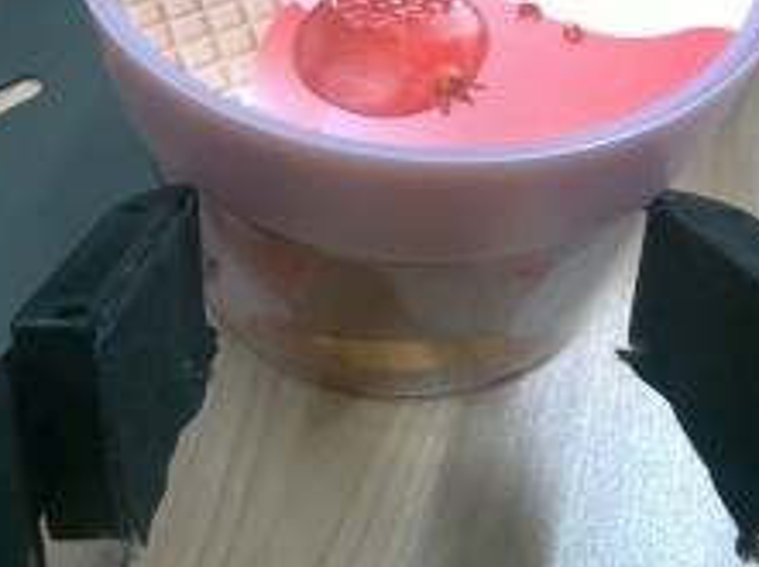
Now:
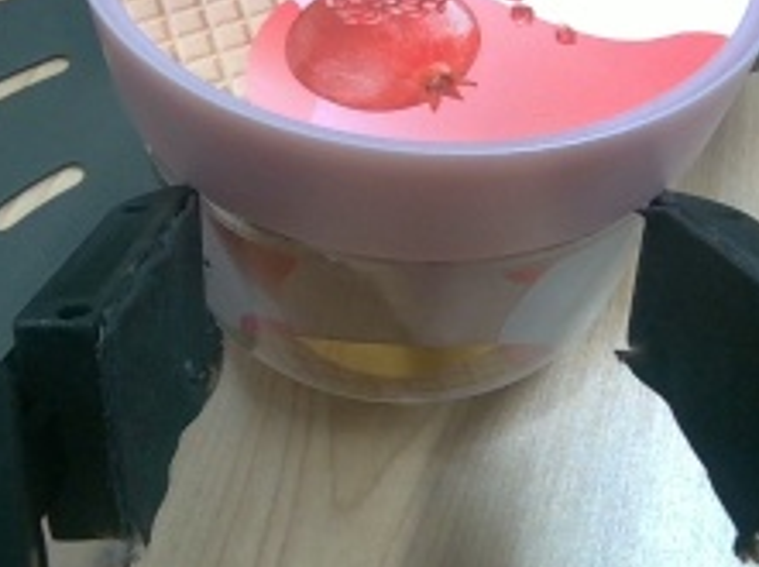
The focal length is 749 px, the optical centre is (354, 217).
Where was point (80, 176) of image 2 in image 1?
[38, 88]
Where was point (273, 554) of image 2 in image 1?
[243, 472]
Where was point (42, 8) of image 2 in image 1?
out of view
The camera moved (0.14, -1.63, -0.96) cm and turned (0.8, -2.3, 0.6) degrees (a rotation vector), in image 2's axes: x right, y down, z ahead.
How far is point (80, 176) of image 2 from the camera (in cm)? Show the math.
In image 1: (38, 88)
Lens distortion: small
Without the rotation = (38, 88) rotated by (-0.8, 2.3, -0.6) degrees = (72, 104)
Parallax in y = 104 − 176 = -72 px
Pixels from centre = 104 − 217 = -113 px
Depth = (focal length × move down − pixels from centre × move ahead) / parallax = (749 × (-1.63) − (-113) × (-0.96)) / (-72) = (-1220.87 − 108.48) / (-72) = -1329.35 / (-72) = 18.5 cm
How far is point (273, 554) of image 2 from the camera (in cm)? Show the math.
In image 1: (243, 472)
Lens distortion: small
Without the rotation = (243, 472) rotated by (-0.8, 2.3, -0.6) degrees = (276, 483)
Parallax in y = 483 − 554 = -71 px
Pixels from centre = 483 − 217 = 266 px
Depth = (focal length × move down − pixels from centre × move ahead) / parallax = (749 × (-1.63) − 266 × (-0.96)) / (-71) = (-1220.87 − (-255.36)) / (-71) = -965.51 / (-71) = 13.6 cm
